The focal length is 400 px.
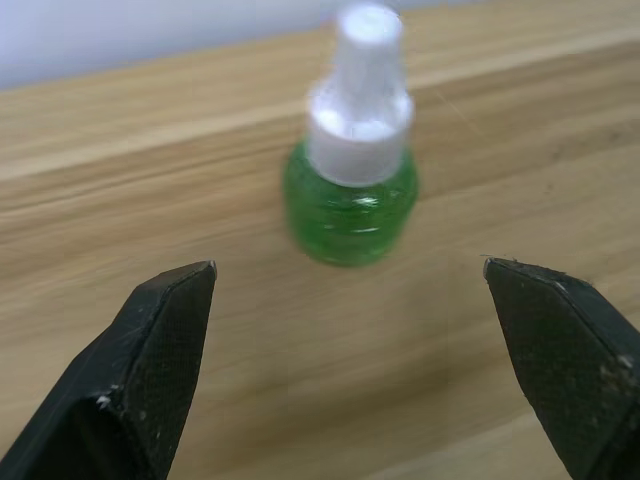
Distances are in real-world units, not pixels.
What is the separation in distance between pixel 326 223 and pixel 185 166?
79mm

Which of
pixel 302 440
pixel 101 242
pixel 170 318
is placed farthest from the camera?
pixel 101 242

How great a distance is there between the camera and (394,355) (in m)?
0.122

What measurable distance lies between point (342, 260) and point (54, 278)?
0.349 feet

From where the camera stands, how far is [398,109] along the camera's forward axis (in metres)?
0.100

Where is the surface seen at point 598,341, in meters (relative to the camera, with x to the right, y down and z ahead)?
(0.045, 0.017, 0.062)

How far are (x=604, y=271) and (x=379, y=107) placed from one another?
0.107m

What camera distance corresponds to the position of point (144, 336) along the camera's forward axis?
0.064 metres

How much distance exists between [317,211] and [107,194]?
0.097 metres

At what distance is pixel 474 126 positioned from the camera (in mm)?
176

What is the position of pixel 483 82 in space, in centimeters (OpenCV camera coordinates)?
(8.0, -7.6, 19.0)

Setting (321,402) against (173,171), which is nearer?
(321,402)

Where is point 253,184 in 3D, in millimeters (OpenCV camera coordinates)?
(-27, -22, 162)

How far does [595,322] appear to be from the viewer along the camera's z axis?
6.5 centimetres

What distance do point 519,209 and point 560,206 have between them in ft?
0.056

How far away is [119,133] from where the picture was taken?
181 mm

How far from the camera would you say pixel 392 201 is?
0.121 meters

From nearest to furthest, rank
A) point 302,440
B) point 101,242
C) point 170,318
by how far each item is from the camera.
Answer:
1. point 170,318
2. point 302,440
3. point 101,242

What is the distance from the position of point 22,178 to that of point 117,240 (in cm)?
6.0

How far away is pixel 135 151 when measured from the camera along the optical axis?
0.175 m

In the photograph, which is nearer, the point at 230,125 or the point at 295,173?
the point at 295,173

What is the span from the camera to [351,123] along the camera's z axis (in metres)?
0.098
